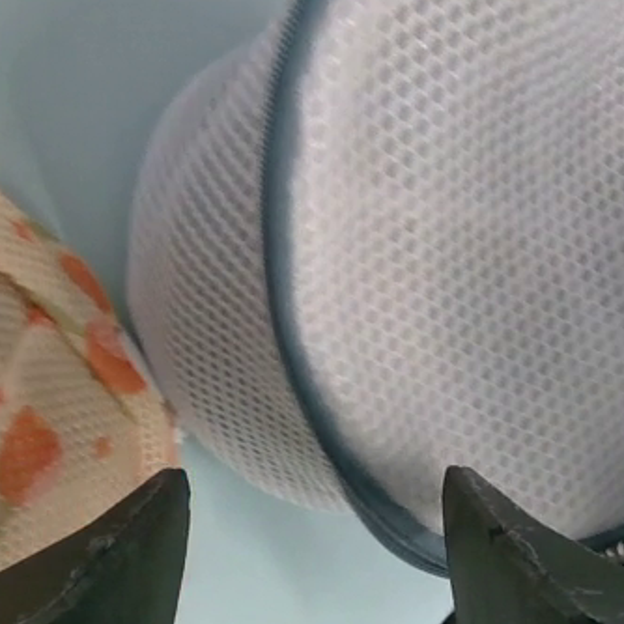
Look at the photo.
Tell me whether the jaws would still fall short of the white perforated plastic basket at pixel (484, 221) once pushed 18 millimetres along their axis. Return a boolean.
Answer: True
how far is the white perforated plastic basket off the gripper centerline, left or right? Roughly is fine. Tell me briefly.
Answer: Approximately 35 millimetres right.
